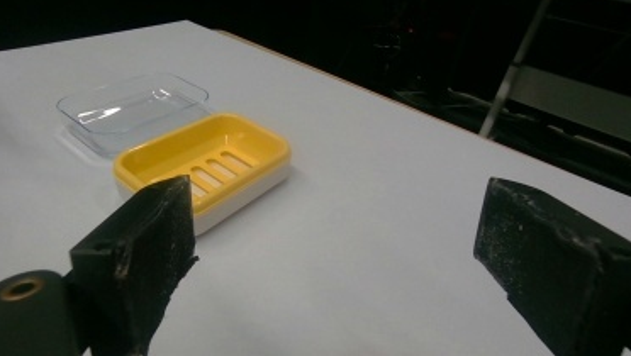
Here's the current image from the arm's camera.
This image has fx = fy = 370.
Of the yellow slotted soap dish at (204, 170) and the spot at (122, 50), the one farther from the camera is the spot at (122, 50).
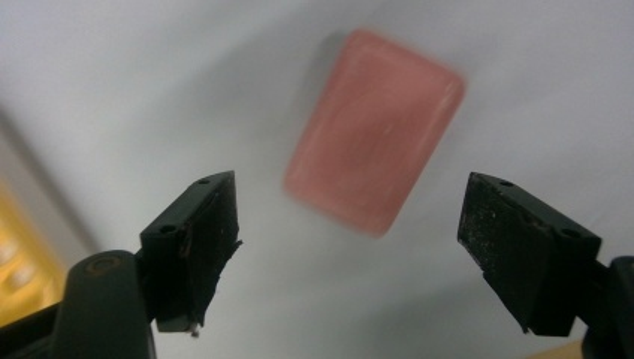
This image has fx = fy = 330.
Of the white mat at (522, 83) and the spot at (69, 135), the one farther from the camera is the spot at (69, 135).
